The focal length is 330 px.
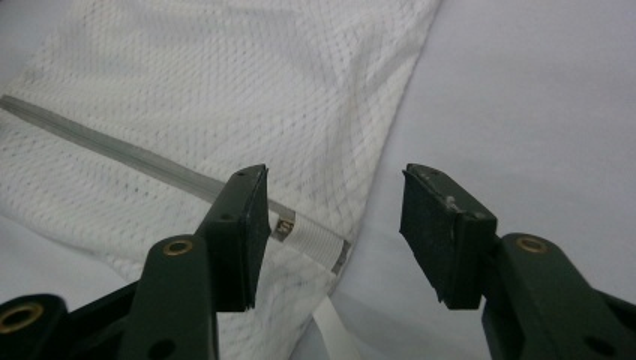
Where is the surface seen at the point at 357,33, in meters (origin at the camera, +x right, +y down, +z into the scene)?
(0.024, -0.086, 0.189)

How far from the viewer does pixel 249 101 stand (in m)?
0.191

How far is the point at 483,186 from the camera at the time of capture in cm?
14.2

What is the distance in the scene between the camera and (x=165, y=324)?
5.0 cm

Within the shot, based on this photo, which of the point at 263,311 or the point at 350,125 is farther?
the point at 350,125

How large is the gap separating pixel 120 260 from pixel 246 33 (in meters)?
0.154

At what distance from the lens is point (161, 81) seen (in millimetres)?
214

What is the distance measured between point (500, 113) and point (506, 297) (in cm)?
11.2

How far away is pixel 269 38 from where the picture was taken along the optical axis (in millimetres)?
204

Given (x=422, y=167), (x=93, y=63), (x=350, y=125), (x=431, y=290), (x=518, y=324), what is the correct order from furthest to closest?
(x=93, y=63)
(x=350, y=125)
(x=431, y=290)
(x=422, y=167)
(x=518, y=324)

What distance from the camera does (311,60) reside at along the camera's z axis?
19.1cm

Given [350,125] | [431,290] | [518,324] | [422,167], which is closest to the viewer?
[518,324]

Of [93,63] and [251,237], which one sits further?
[93,63]

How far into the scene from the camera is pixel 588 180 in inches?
5.22

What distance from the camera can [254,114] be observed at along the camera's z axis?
0.186 metres

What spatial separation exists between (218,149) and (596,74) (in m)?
0.188

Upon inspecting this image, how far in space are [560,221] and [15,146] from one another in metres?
0.327

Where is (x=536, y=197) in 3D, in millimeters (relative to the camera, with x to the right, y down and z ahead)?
(92, 7, 136)

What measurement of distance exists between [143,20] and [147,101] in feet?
0.249

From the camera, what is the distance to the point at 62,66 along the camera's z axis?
0.810ft

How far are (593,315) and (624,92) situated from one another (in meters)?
0.139

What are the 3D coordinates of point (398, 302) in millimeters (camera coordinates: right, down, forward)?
(34, 50, 135)
